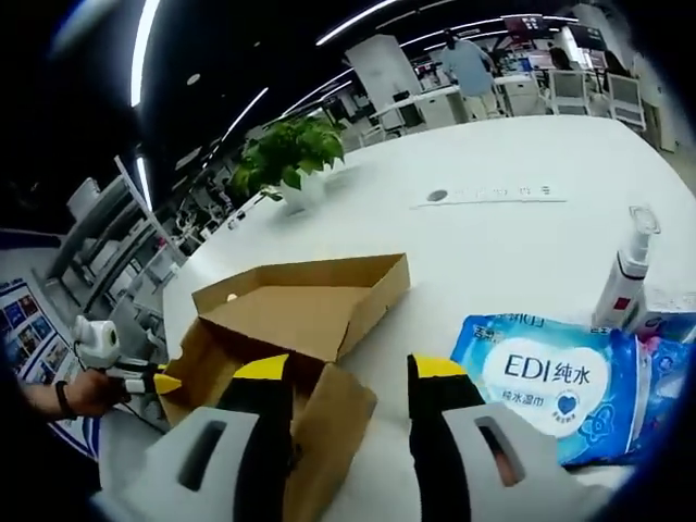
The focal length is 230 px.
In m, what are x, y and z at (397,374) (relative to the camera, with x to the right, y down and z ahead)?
(0.048, 0.116, 0.202)

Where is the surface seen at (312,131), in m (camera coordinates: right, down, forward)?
(-0.104, -0.359, 0.578)

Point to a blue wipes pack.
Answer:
(549, 381)

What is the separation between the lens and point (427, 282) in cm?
27.2

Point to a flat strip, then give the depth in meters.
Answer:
[495,196], 0.322 meters

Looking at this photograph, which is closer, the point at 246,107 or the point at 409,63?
the point at 409,63

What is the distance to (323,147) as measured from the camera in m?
0.605

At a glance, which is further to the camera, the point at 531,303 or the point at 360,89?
the point at 360,89

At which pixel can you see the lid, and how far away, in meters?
(305, 305), 0.280 meters

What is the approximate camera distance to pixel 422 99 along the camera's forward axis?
2.326m

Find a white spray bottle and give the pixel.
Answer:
[625,277]

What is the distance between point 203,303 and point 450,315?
1.211 ft

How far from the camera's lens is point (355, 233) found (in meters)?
0.448

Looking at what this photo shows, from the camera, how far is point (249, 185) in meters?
0.624

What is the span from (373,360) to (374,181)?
1.682 ft

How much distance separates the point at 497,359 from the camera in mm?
132

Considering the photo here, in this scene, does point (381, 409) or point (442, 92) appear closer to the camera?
point (381, 409)

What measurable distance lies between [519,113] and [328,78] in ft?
15.703

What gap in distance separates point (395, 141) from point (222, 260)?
2.843 ft

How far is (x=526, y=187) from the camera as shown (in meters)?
0.294

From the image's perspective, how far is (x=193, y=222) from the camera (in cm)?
449.3

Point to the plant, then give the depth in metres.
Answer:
(288, 152), 0.580 metres
